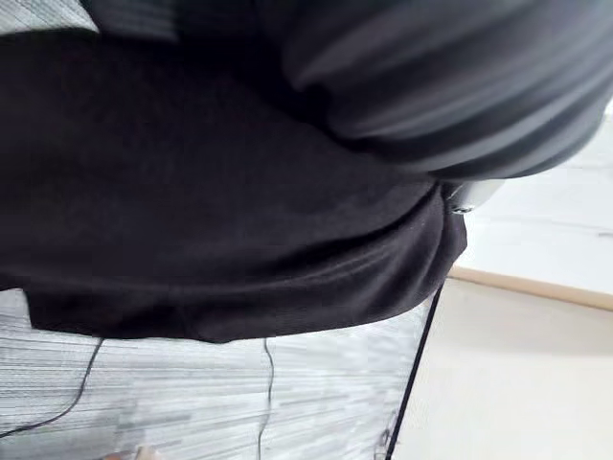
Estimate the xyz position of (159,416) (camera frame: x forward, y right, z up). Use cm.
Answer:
(77.1, -41.4, -47.1)

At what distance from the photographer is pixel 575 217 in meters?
1.767

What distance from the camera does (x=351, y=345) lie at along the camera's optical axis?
4.847 ft

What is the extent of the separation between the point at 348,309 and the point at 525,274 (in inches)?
91.14

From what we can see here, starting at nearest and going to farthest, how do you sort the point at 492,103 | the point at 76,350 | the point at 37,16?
the point at 492,103 → the point at 37,16 → the point at 76,350

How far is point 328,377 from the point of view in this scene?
134.9cm

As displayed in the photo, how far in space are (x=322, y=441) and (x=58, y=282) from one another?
165.1 centimetres

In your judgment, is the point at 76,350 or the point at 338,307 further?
the point at 76,350

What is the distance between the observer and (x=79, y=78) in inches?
2.44

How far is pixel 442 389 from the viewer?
2478mm

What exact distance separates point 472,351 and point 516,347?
1.048 feet

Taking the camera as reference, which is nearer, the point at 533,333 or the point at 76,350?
the point at 76,350

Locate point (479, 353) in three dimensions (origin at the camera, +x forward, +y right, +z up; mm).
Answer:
(2411, 1362, -945)

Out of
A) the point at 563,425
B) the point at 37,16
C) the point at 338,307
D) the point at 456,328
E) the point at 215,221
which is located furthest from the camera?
the point at 456,328

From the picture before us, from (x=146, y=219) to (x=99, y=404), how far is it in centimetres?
82.2

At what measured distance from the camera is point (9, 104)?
0.065 m

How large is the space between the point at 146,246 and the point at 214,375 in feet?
3.066

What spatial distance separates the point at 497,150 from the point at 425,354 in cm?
296.1

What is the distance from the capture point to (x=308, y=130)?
71 mm

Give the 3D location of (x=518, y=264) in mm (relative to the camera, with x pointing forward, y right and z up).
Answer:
(1976, 1383, -175)

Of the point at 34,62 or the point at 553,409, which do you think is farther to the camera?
the point at 553,409

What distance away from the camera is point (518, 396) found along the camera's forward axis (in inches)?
84.91

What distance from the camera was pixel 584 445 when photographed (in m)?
1.853
